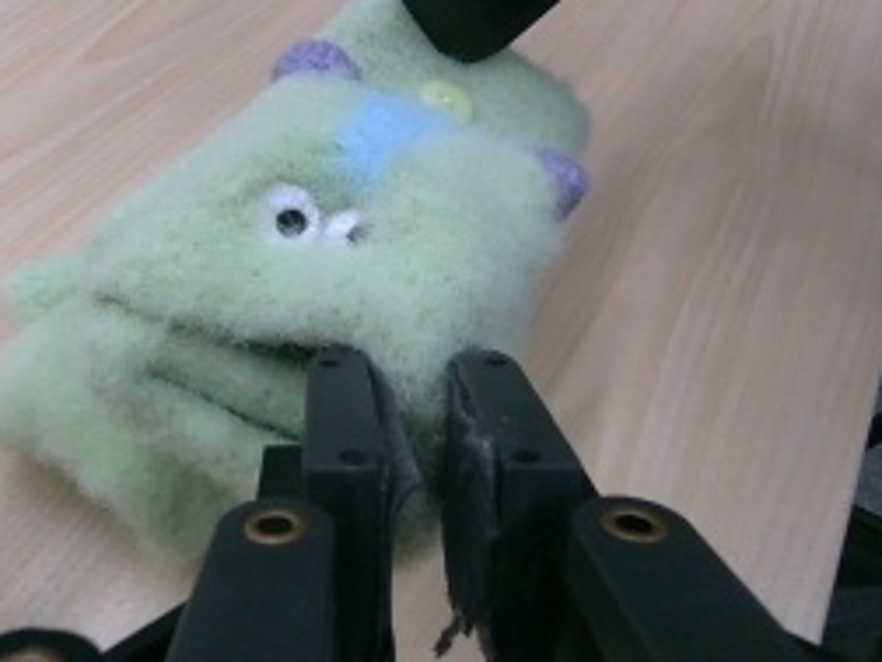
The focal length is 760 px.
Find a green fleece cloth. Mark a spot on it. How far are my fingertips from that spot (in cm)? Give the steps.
Where the fingertips would meet: pixel (411, 401), depth ≈ 11.4 cm
Green fleece cloth: pixel (348, 225), depth ≈ 9.7 cm
Forward = object depth - fingertip depth = 9.7 - 11.4 = -1.7 cm
Right of the fingertips ≈ -0.9 cm
Down from the fingertips ≈ -2.3 cm
Total distance = √(forward² + right² + down²) = √((-1.7)² + (-0.9)² + (-2.3)²) = 3.0 cm
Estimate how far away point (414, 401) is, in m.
0.09
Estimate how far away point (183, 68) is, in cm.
25.4
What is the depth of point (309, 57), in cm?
12.6
